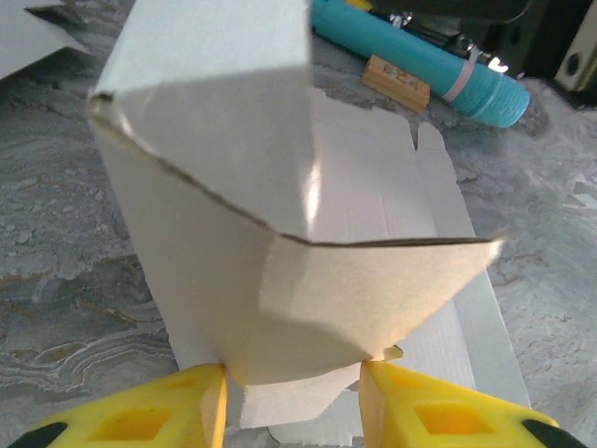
1. Please report the left/right offset of the box at (261,227) from the gripper.
Left by 0.004 metres
2. Which vertical adjustment, up or down in the camera picture, aims the jaws straight at the box at (261,227)?
Up
